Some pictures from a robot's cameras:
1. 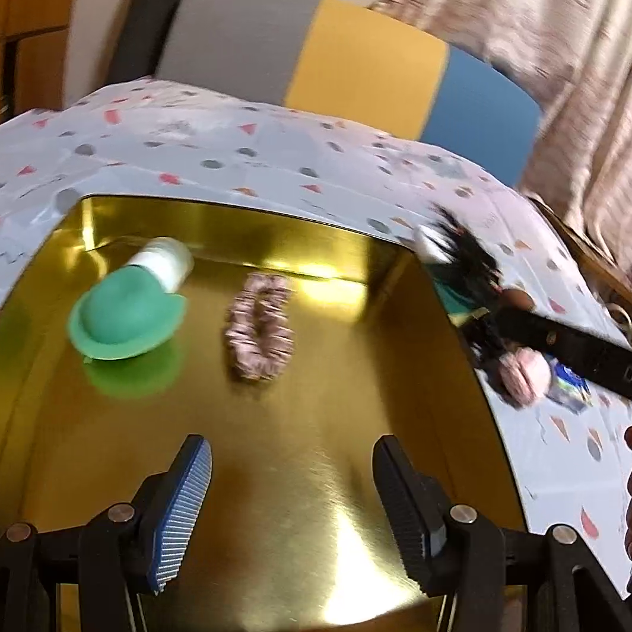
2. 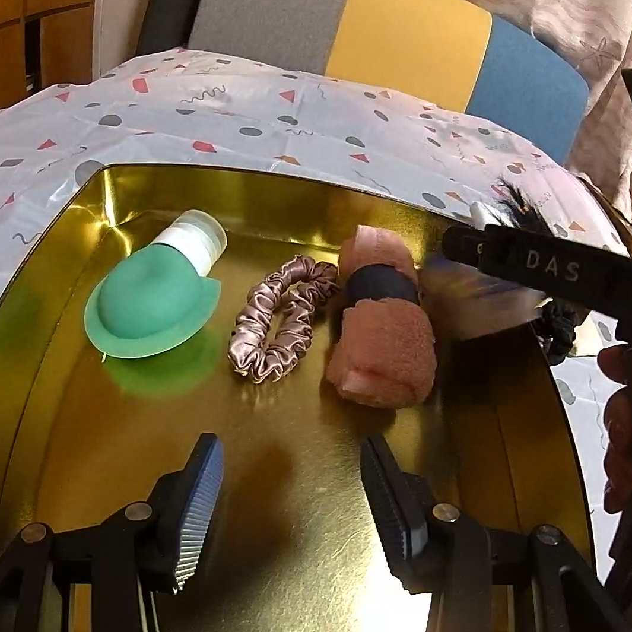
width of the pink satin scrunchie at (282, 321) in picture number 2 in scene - 3.8cm
